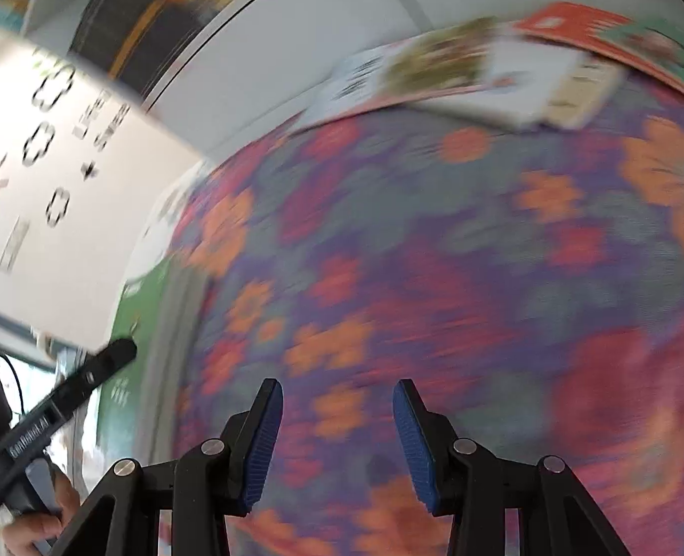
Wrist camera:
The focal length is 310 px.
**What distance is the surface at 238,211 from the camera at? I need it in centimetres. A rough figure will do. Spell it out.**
Thirty-one centimetres

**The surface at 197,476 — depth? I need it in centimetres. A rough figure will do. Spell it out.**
Six centimetres

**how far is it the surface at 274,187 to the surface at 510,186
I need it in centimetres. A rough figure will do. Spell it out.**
Twenty-one centimetres

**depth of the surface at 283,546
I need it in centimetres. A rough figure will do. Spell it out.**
Twelve centimetres

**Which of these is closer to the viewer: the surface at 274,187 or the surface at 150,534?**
The surface at 150,534

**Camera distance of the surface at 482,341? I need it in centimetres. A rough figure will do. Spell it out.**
Twelve centimetres

